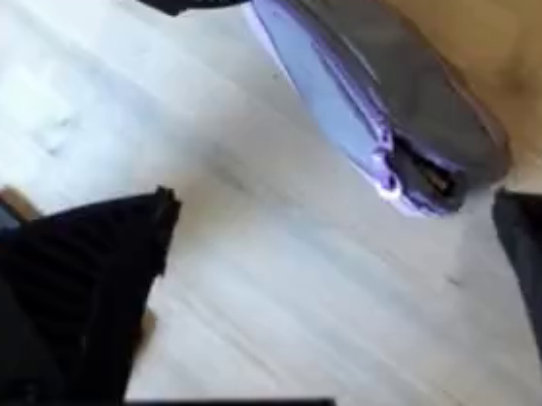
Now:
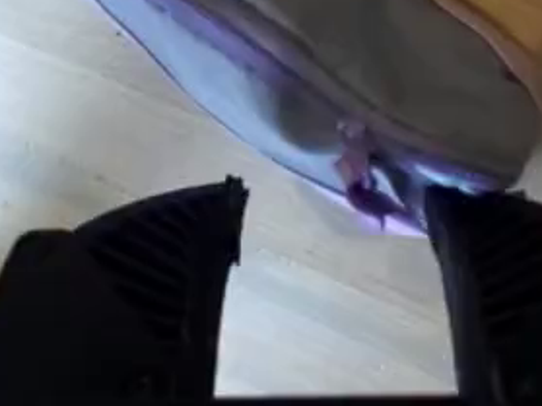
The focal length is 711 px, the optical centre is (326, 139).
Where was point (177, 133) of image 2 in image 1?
[293, 141]
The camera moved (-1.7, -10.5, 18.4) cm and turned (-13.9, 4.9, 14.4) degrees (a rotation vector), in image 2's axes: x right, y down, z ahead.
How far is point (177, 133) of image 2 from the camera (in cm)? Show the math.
Match in image 1: (293, 141)
Lens distortion: small
Corrected for the turn = (293, 141) rotated by (13.9, -4.9, -14.4) degrees = (210, -17)
Disparity in y = -17 − 133 = -150 px
Pixels from centre = -17 − 139 = -156 px
Depth = (focal length × move down − pixels from centre × move ahead) ÷ disparity = (711 × (-10.5) − (-156) × 18.4) ÷ (-150) = (-7465.5 − (-2870.4)) ÷ (-150) = -4595.1 ÷ (-150) = 30.6 cm
